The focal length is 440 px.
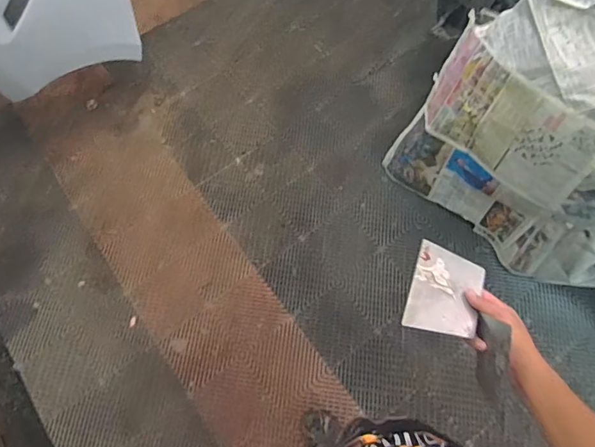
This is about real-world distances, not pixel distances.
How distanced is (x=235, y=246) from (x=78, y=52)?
2.658 feet

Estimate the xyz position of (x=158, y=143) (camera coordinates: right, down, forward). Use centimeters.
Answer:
(-55.2, -31.7, 169.9)

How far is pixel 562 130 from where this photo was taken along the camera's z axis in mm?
1073

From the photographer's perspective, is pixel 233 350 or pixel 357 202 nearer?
pixel 233 350

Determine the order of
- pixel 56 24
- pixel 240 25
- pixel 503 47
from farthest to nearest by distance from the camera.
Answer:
pixel 240 25, pixel 56 24, pixel 503 47

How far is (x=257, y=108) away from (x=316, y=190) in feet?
1.416

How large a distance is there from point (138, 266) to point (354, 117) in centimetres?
99.2

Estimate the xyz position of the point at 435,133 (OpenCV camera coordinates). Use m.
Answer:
(0.420, -0.281, 1.384)

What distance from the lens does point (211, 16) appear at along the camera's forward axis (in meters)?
1.960

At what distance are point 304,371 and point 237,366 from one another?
20.8cm

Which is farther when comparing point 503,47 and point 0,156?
point 0,156

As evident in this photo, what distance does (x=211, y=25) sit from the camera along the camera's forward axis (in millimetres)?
1944

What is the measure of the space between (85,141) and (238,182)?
25.07 inches

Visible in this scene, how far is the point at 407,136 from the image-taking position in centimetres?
155.4

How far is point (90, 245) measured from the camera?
1531 mm

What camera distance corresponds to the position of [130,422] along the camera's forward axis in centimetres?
132.8

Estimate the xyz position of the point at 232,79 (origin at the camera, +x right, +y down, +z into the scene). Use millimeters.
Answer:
(-278, -616, 1832)

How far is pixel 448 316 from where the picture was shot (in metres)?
0.667

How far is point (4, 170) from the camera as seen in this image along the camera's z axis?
1.606 m

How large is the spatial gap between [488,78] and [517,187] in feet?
1.041

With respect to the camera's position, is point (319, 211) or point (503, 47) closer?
point (503, 47)

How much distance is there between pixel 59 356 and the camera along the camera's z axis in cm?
138.3

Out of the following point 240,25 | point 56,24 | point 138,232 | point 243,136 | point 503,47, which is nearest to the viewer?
point 503,47
